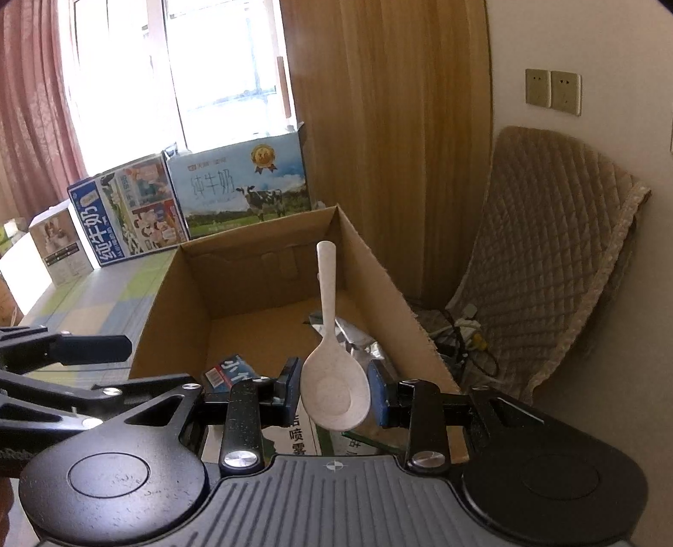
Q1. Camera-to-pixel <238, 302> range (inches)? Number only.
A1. 17

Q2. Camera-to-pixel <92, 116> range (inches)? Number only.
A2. 47

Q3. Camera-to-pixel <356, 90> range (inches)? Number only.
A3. 25

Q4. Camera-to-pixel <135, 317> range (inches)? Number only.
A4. 18

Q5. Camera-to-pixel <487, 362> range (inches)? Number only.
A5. 27

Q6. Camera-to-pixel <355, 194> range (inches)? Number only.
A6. 30

